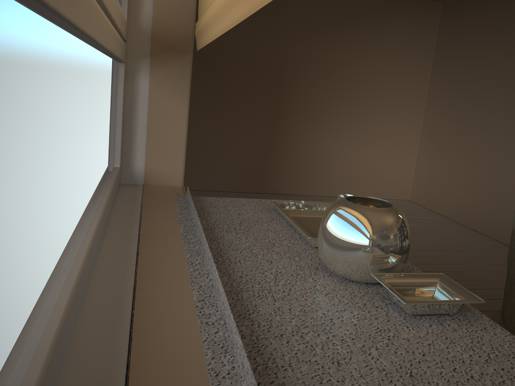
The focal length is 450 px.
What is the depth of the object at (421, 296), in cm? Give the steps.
Endpoints: (371, 273), (484, 302)
Real size ≈ 26.2 cm
Apparent size = sqrt((484 - 371)^2 + (302 - 273)^2) = 117 px
Distance = focal length * real size / apparent size = 450 * 26.2 / 117 = 100.8 cm
